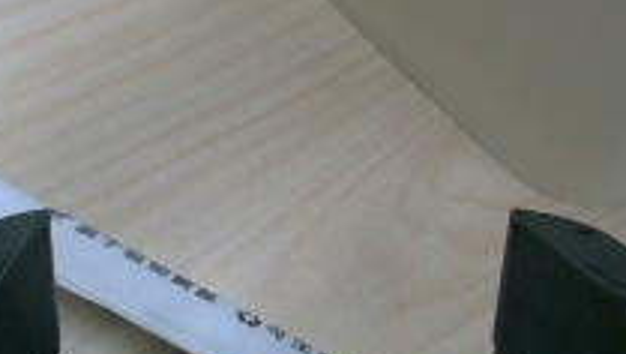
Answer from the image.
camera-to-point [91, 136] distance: 6.2 in.
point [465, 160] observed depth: 6.8 in.
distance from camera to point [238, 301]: 5.5 in.
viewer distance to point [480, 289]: 6.0 in.
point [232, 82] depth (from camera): 6.8 in.
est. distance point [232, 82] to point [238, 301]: 2.5 in.
